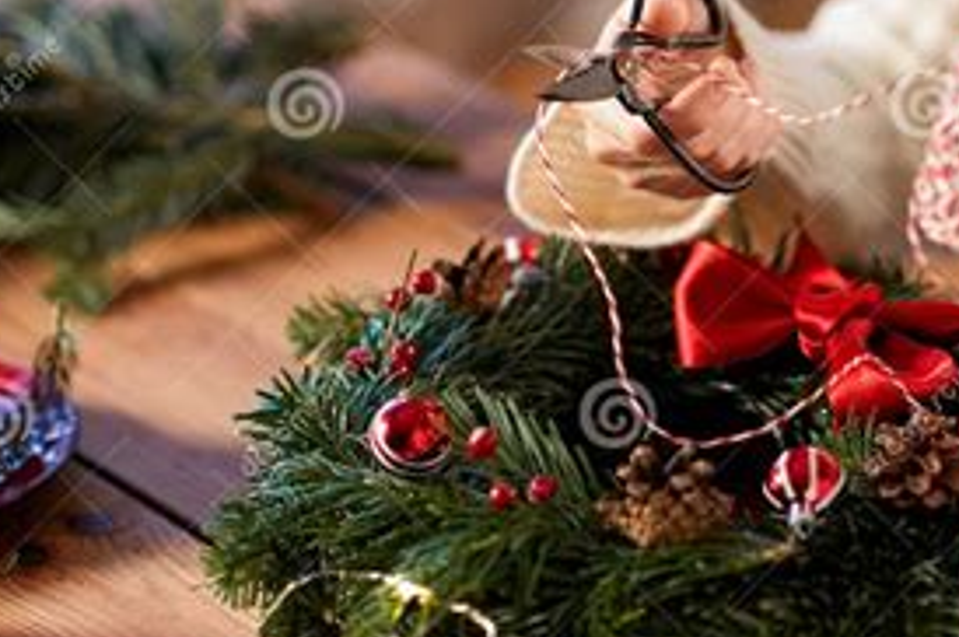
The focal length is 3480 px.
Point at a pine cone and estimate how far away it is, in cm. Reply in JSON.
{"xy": [666, 498], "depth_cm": 118.4}
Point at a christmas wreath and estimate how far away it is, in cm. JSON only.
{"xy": [659, 498], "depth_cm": 118.2}
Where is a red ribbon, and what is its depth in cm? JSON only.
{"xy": [824, 327], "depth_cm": 130.3}
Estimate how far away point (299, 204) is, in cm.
157.9
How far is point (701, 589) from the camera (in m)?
1.160
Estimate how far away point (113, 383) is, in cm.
141.3
